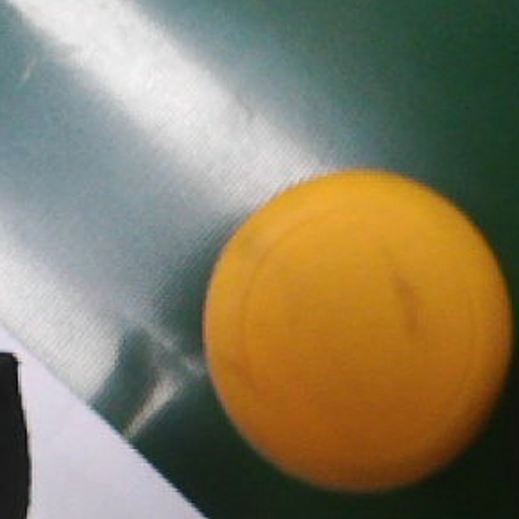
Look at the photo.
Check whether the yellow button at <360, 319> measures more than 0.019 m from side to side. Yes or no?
Yes
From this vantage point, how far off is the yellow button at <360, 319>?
Approx. 0.113 m
